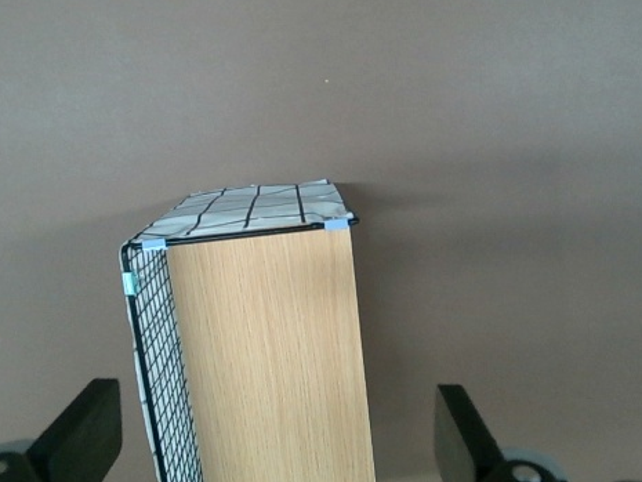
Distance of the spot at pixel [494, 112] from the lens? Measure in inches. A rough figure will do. 21 inches
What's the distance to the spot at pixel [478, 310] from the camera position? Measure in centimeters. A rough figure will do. 59 centimeters
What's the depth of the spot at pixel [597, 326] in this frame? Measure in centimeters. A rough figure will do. 60 centimeters
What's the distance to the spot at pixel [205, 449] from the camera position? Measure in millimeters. 433 millimeters
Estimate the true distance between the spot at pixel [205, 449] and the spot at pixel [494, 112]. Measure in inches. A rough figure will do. 16 inches
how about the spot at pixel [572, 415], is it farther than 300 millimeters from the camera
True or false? true
